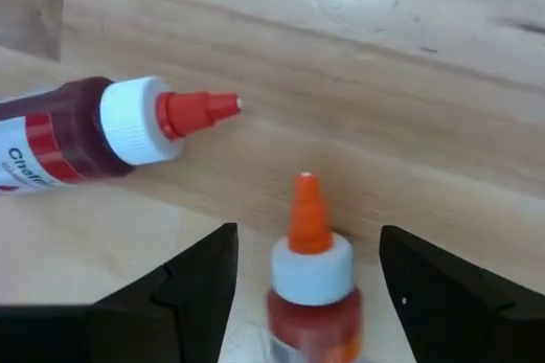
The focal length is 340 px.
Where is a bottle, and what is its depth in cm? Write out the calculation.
Position in the image: (67, 136)
Endpoints: (79, 81), (96, 179)
Apparent size = sqrt((96 - 79)**2 + (179 - 81)**2) = 99 px
Actual size ~ 3.2 cm
Distance from the camera = focal length * actual size / apparent size = 340 * 3.2 / 99 = 11.0 cm
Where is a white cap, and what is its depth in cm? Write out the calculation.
Position in the image: (142, 146)
Endpoints: (127, 80), (150, 162)
Apparent size = sqrt((150 - 127)**2 + (162 - 80)**2) = 85 px
Actual size ~ 2.6 cm
Distance from the camera = focal length * actual size / apparent size = 340 * 2.6 / 85 = 10.4 cm
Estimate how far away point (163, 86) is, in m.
0.110
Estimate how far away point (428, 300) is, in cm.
7.7
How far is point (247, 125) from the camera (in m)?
0.127
